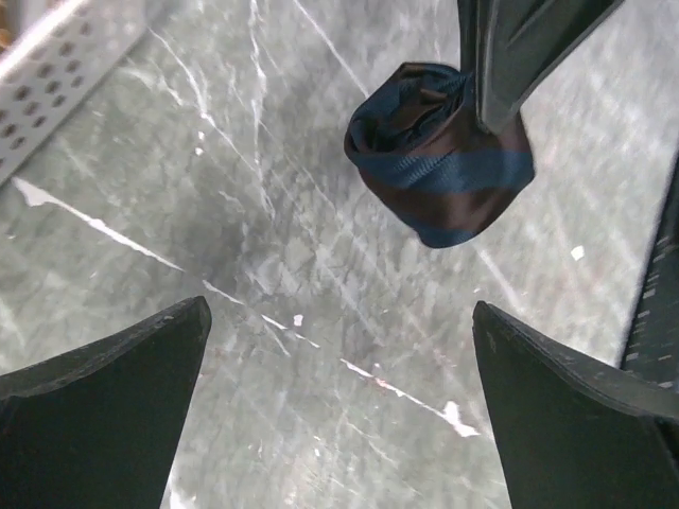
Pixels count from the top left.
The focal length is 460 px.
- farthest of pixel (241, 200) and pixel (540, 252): pixel (540, 252)
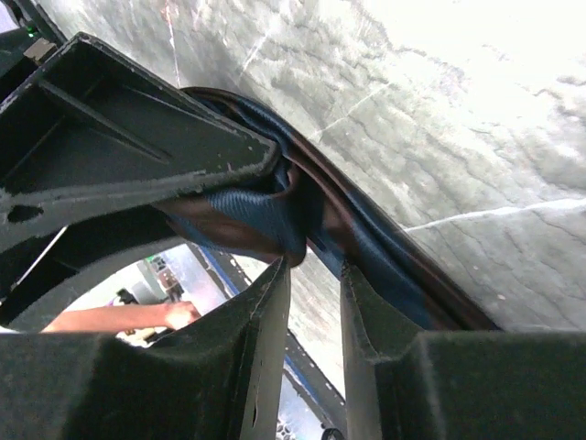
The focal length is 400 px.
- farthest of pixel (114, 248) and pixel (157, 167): pixel (114, 248)
